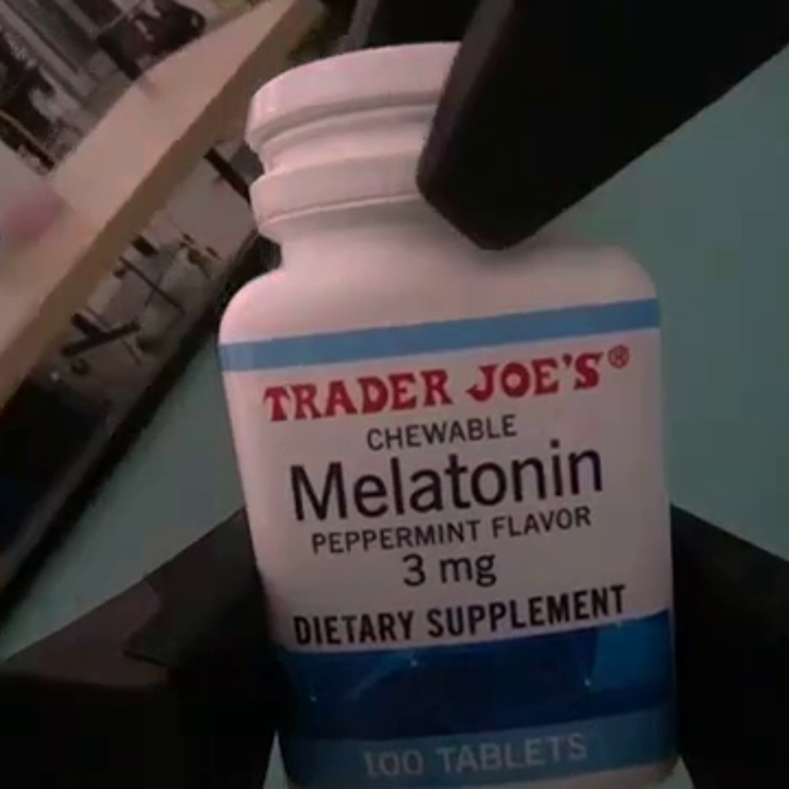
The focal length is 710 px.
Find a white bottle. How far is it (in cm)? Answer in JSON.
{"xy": [446, 393], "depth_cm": 7.0}
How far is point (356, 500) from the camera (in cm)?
7.1
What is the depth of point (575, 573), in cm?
7.1
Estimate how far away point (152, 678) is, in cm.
5.7
